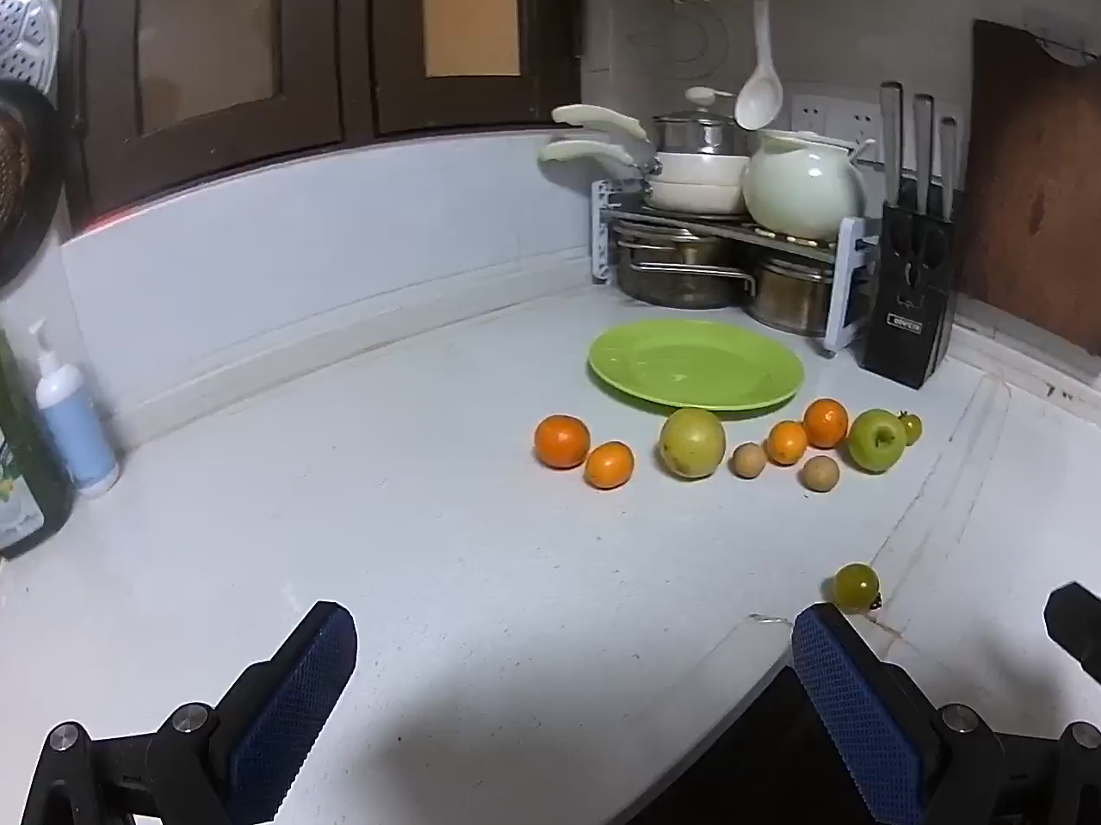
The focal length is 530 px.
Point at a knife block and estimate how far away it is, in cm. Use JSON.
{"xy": [917, 269], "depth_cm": 45.8}
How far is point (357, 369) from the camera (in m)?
0.573
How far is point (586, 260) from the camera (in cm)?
79.8
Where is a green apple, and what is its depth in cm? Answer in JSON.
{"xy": [879, 433], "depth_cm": 37.0}
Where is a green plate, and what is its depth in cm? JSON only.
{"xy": [673, 363], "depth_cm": 55.4}
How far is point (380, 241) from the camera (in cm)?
58.3
